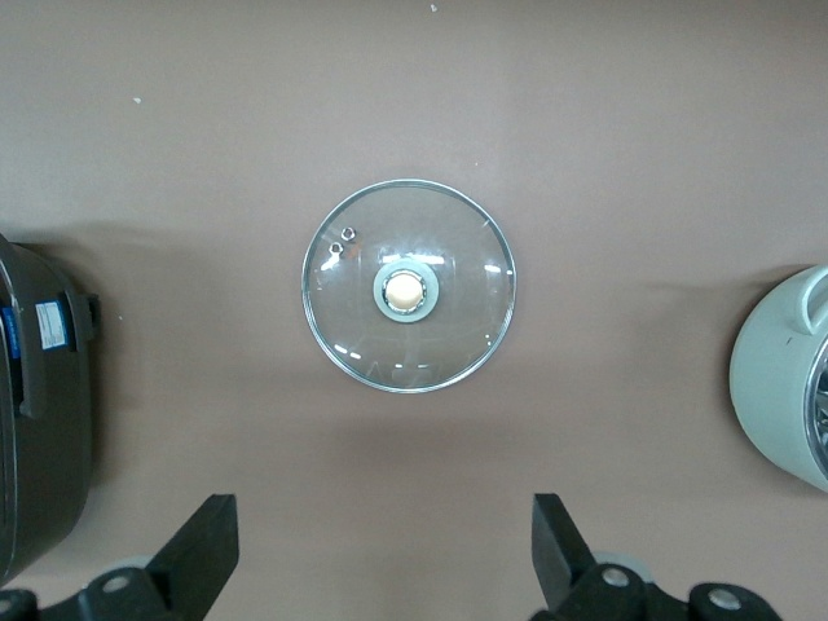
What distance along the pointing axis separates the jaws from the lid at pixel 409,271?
0.364 m
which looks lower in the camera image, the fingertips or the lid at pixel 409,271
the fingertips
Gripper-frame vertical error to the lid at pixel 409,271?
up by 0.077 m
